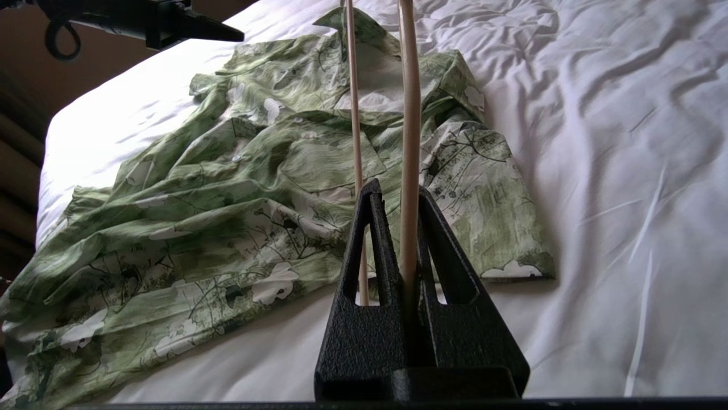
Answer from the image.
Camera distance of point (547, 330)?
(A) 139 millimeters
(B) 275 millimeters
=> B
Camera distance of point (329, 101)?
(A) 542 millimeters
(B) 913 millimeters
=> A
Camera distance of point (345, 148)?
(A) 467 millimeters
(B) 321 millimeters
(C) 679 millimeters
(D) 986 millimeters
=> A
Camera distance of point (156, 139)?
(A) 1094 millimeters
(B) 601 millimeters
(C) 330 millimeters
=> B
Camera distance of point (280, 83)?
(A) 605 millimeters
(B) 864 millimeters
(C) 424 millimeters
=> A
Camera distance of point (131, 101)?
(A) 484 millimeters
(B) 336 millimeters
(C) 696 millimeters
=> C
